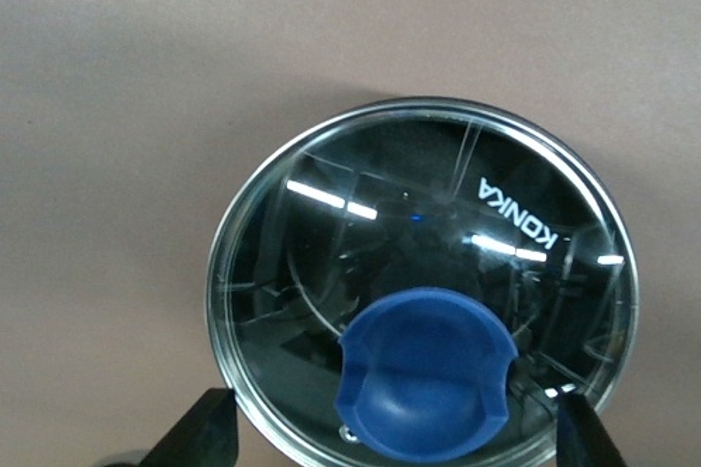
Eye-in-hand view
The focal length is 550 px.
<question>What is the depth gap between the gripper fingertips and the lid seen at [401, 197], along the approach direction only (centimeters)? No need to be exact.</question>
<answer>about 7cm</answer>
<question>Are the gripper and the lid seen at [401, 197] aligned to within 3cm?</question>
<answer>no</answer>
